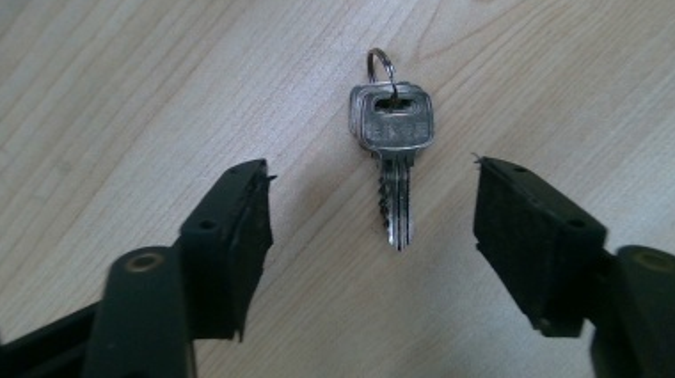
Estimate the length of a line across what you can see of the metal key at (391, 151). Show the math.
Physical size: about 6.1 cm
Opposite edges: (391, 66), (391, 244)
Size in the image = 244 - 66 = 178 px
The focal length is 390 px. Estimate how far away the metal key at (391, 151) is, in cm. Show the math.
Distance from the camera = focal length * physical size / size in the image = 390 * 6.1 / 178 = 13.4 cm
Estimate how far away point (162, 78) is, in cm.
13.8
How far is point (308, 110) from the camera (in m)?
0.135
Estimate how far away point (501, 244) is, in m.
0.089
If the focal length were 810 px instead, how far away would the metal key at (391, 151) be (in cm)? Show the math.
Distance from the camera = focal length * physical size / size in the image = 810 * 6.1 / 178 = 27.8 cm
